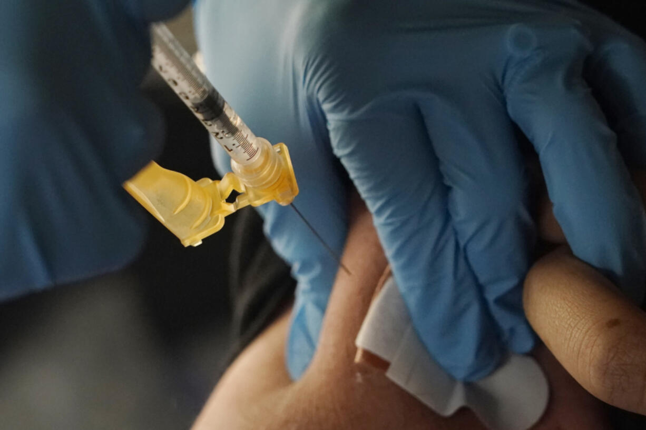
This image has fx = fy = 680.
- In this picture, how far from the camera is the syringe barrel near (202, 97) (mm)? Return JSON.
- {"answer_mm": 184}
